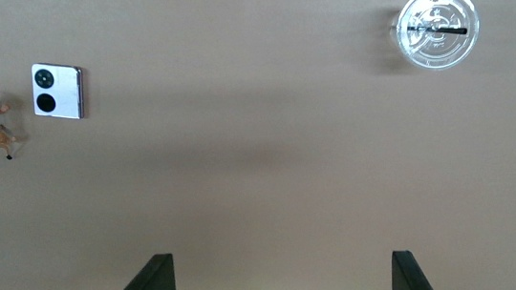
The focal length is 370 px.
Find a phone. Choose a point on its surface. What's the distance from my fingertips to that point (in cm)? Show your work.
Where the fingertips would meet: pixel (283, 258), depth ~ 16.4 cm
Phone: pixel (57, 91), depth ~ 59.5 cm
Ahead = object depth - fingertip depth = 59.5 - 16.4 = 43.1 cm
Right of the fingertips ~ -39.6 cm
Down from the fingertips ~ -11.3 cm
Total distance = sqrt(ahead**2 + right**2 + down**2) = sqrt(43.1**2 + (-39.6)**2 + (-11.3)**2) = 59.6 cm
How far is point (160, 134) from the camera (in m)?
0.62
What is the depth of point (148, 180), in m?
0.65
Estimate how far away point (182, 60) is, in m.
0.59
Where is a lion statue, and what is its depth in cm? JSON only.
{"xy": [6, 136], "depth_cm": 61.8}
